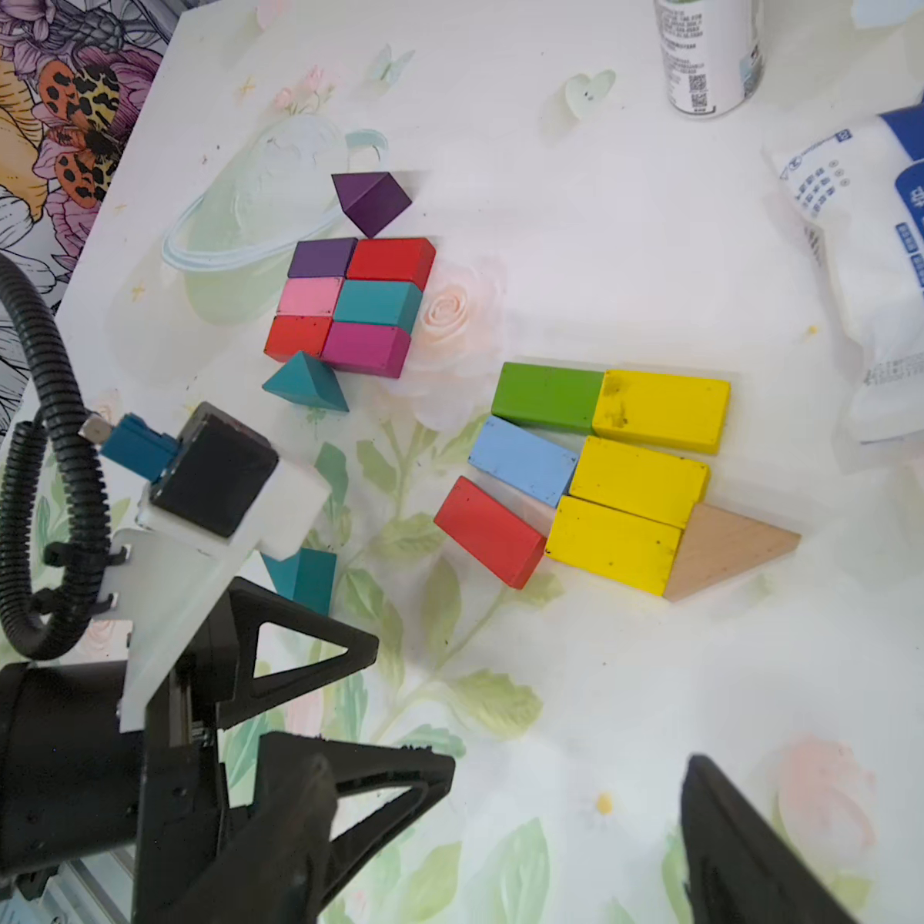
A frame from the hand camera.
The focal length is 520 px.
Q: For a two-finger grasp, how wide is the purple triangle at (x=372, y=199)? [cm] Answer in a sentence.
A: It measures about 4.1 cm.
Q: Please compute the straight-line distance between the teal triangle at (x=302, y=383) and the purple triangle at (x=372, y=199). [cm] Tell me briefly.
A: Roughly 13.3 cm.
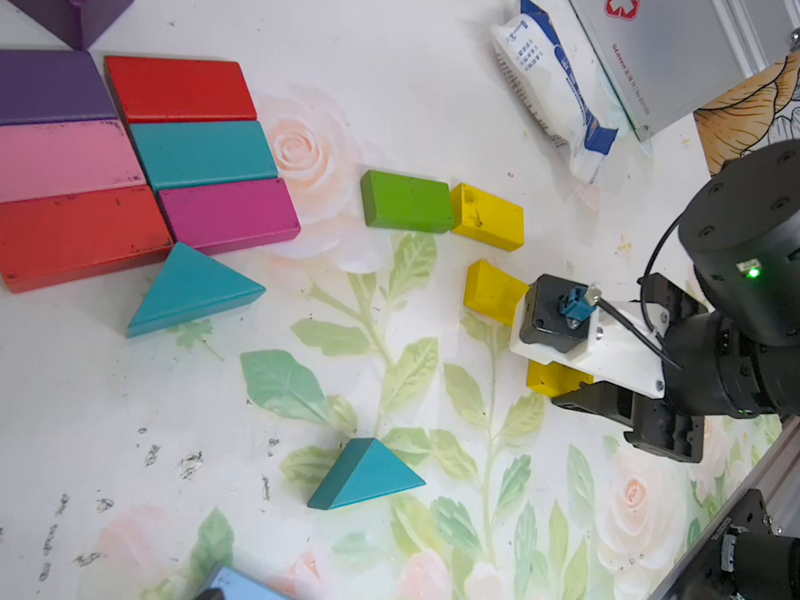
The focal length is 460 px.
Q: For a two-finger grasp, how wide is the magenta rectangle at (x=231, y=212)? [cm] Answer in a sentence.
A: It measures about 3.2 cm.
Q: Please compute the straight-line distance between the magenta rectangle at (x=231, y=212) and the teal rectangle at (x=202, y=152). [cm] Tell me briefly.
A: Roughly 2.9 cm.
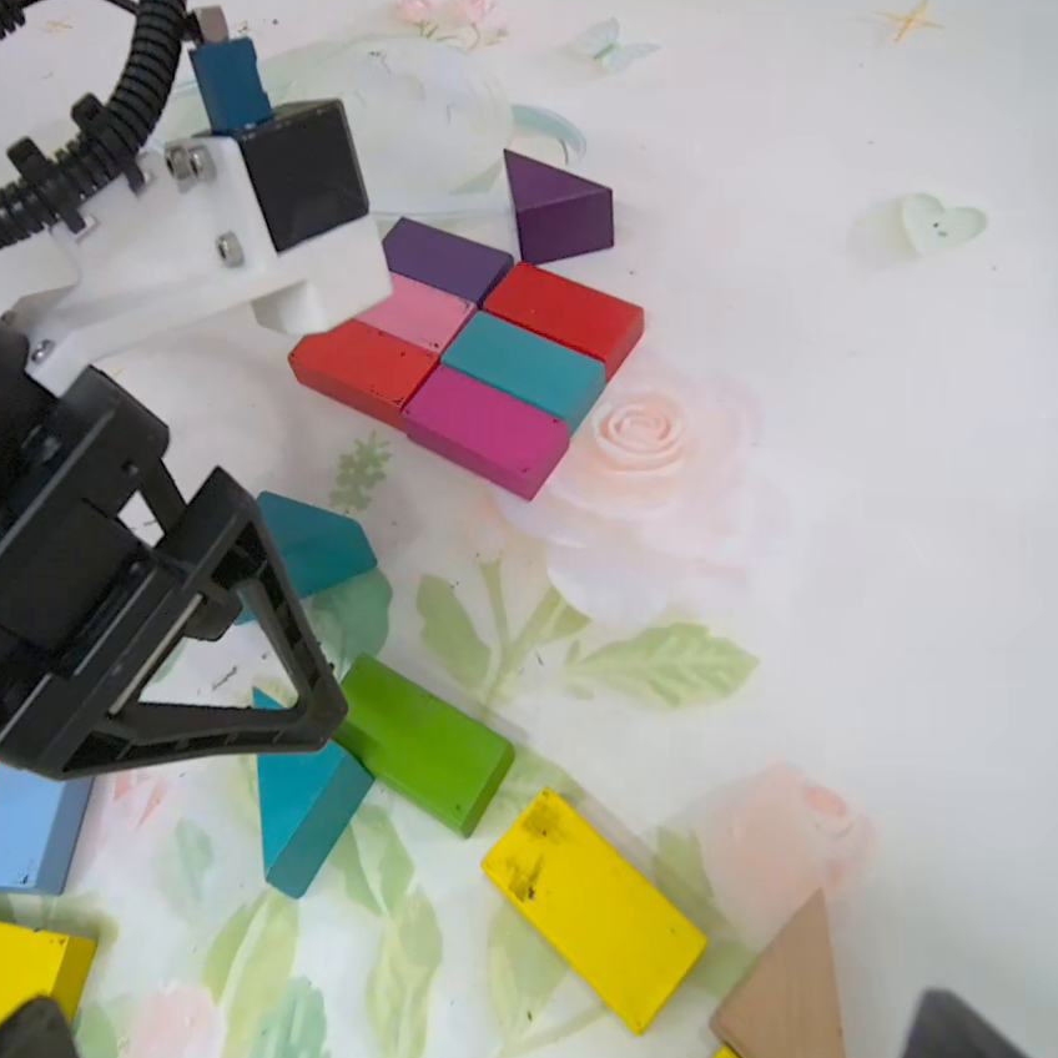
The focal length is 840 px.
Q: For a two-finger grasp, how wide is the yellow block? [cm] Answer in a sentence.
A: It measures about 3.0 cm.
Q: Please compute the straight-line distance between the tan triangle at (x=802, y=1013) and the yellow block at (x=590, y=907). [cm] Tell me briefly.
A: Roughly 5.7 cm.
